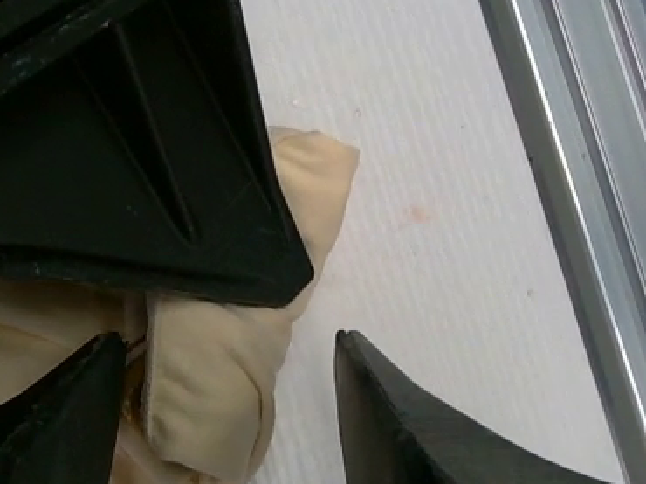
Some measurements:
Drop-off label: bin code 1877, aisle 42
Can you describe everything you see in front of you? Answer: A piece of beige fabric lies bunched up on a white, finely ribbed surface, partly hidden by a large black plastic-looking part at the upper left. Two dark, pointed gripper fingers reach in from the bottom edge, one near the fabric and one over the white surface. A silvery metal rail runs diagonally down the right side.
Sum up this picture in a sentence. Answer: A close-up of folded beige cloth on a white surface, with black gripper parts around it and a metal rail to the right.
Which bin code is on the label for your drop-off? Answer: Bin code 1877
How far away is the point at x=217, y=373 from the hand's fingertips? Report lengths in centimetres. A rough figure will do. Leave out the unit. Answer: 1
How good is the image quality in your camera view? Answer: The picture is a little soft and grainy, but the main things are clear enough to make out.
